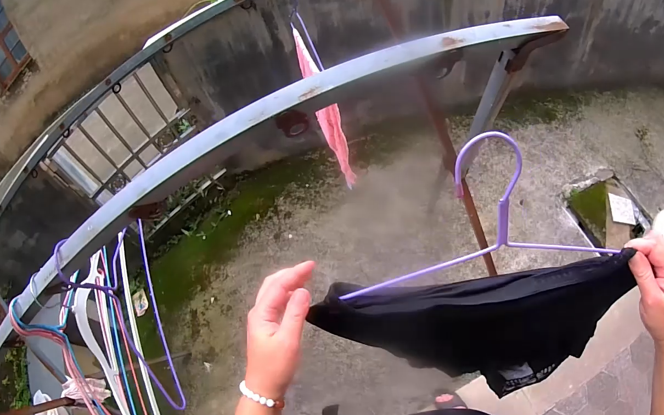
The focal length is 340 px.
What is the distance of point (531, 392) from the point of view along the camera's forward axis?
1039 millimetres

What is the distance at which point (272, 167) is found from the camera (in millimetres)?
2064

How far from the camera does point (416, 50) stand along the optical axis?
0.920 feet

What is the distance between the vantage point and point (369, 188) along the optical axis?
184.7cm

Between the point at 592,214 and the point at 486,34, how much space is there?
177.2 centimetres

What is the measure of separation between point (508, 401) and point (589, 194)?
1.307 meters

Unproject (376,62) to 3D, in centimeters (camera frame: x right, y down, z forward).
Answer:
(3.3, -12.9, 28.0)

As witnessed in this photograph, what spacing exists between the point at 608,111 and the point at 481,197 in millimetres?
1393

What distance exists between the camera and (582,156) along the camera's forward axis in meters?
1.725

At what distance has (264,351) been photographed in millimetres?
306

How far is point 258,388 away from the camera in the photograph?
299 mm

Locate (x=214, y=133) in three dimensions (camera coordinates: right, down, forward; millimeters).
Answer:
(-104, -66, 279)

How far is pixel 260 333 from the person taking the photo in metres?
0.316

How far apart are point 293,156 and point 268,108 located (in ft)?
5.986

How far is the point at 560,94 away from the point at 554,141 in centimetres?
47.9

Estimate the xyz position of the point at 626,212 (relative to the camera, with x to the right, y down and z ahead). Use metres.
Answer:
(1.697, -0.048, 1.435)

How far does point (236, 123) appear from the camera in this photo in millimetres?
278

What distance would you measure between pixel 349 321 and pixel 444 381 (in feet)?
3.648
